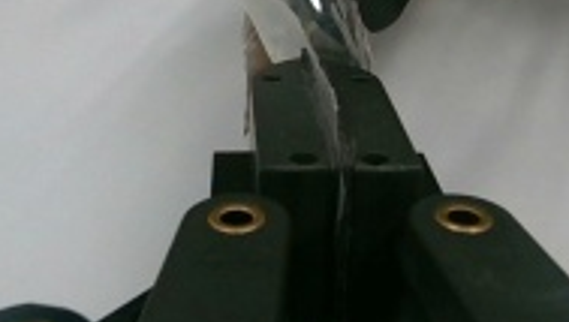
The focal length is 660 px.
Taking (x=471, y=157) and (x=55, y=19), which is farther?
(x=55, y=19)

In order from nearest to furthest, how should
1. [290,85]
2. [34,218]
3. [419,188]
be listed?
[419,188] → [290,85] → [34,218]

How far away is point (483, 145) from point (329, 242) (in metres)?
0.256

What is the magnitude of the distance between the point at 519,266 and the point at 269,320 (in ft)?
0.090

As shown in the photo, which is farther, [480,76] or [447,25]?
[447,25]

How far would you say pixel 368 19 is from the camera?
0.851 ft

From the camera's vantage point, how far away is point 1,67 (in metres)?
0.381

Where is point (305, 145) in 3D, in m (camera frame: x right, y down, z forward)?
(0.003, -0.002, 0.091)

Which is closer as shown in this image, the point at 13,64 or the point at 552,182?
the point at 552,182

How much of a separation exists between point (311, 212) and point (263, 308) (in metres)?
0.025

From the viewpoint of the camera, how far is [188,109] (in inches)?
13.82

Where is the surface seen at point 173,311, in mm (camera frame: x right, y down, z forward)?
(-11, 15, 63)

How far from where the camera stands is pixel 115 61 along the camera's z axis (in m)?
0.381

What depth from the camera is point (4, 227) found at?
11.91 inches

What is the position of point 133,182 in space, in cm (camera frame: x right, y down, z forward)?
(-7.4, 1.0, 31.8)

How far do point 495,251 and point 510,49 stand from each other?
33.2cm

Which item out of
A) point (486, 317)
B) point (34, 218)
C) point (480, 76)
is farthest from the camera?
point (480, 76)

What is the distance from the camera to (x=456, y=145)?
328 mm

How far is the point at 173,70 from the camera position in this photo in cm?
37.3

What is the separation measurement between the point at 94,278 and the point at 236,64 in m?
0.151

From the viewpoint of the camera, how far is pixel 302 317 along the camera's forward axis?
0.299 ft

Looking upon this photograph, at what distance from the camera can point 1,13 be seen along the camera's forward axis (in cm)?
41.7
